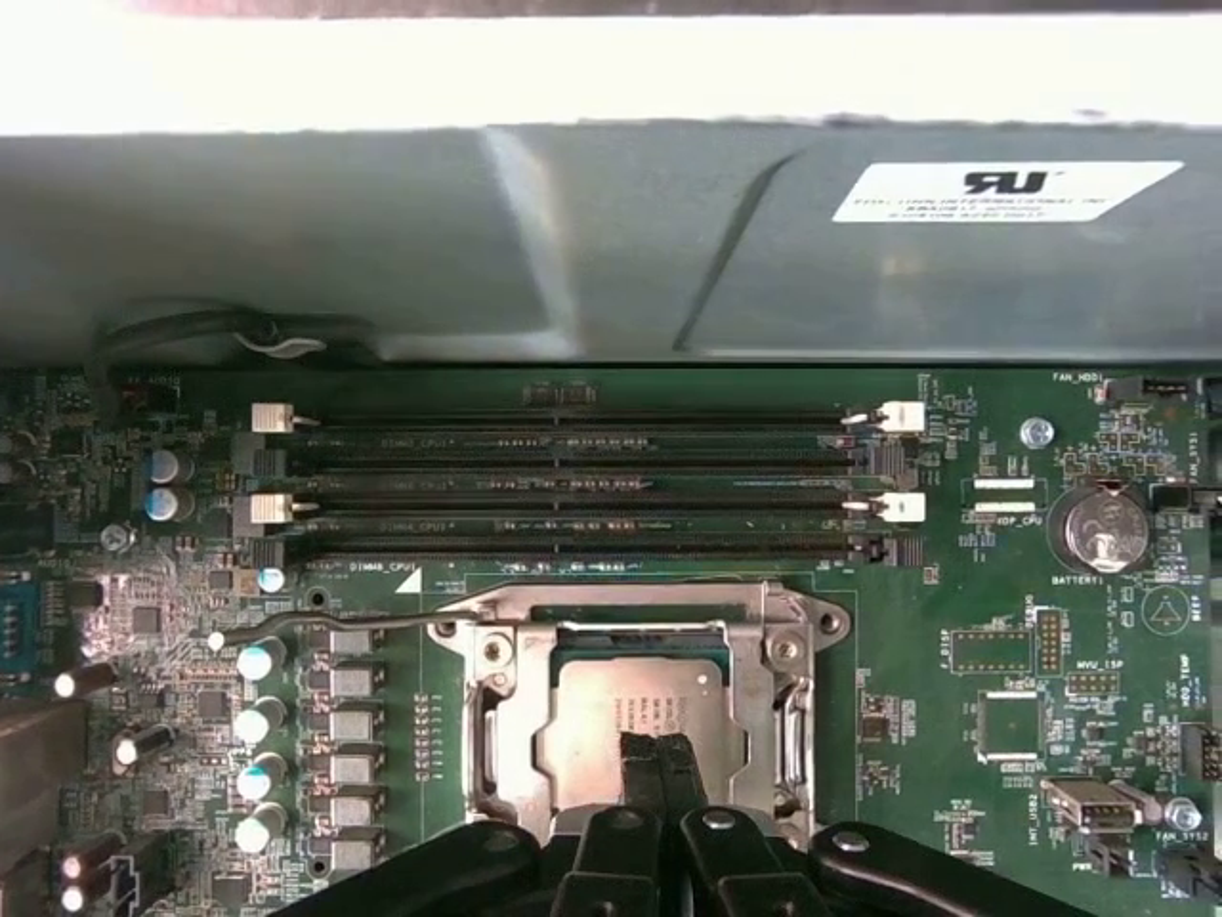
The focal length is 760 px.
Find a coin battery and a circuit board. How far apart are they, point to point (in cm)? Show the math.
Coin battery: pixel (1104, 520), depth ≈ 18.0 cm
Circuit board: pixel (955, 575), depth ≈ 18.6 cm
Gap in the image plane ≈ 3.7 cm
Depth gap = 18.6 - 18.0 = 0.6 cm
Distance = √(gap in the image plane² + depth gap²) = √(3.7² + 0.6²) = 3.7 cm
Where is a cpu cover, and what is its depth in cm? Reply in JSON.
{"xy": [503, 730], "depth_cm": 17.8}
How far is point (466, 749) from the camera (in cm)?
17.7
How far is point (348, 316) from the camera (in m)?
0.15
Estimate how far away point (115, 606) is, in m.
0.18
